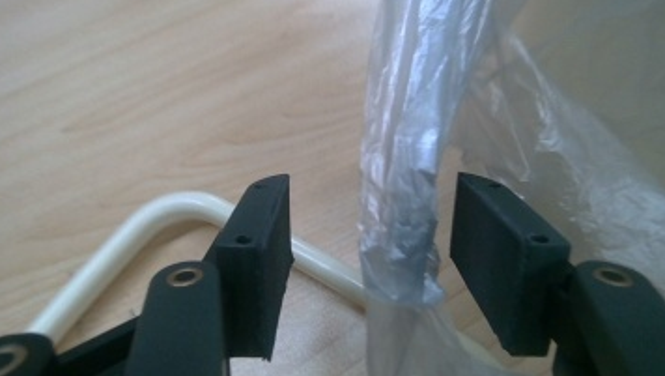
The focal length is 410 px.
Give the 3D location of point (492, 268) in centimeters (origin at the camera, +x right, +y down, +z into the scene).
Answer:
(3.3, 1.7, 8.4)

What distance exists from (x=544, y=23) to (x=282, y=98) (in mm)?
136

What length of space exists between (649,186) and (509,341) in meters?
0.125

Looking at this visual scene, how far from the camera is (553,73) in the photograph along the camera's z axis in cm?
18.8

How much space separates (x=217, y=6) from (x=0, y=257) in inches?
6.79

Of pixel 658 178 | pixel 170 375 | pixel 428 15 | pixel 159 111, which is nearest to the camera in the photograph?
pixel 170 375

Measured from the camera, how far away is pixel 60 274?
167mm

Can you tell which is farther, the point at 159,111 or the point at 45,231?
the point at 159,111

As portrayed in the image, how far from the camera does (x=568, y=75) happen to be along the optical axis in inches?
7.40

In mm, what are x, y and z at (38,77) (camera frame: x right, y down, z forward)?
(-166, -62, 227)

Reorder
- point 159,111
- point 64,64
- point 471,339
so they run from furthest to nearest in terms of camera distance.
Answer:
point 64,64 → point 159,111 → point 471,339

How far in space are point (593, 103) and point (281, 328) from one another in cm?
16.6

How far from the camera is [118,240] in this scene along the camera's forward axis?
0.511 feet

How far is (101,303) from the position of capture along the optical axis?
0.520ft

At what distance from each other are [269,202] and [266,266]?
0.018 m

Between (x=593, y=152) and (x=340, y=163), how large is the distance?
0.105 m

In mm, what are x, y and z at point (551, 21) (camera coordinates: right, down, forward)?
(110, -83, 201)

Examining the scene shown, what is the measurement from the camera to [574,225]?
0.493ft

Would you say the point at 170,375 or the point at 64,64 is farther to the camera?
the point at 64,64

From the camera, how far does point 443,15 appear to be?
0.094 m

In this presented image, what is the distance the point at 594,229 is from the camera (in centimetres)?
14.7

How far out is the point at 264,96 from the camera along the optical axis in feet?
0.671
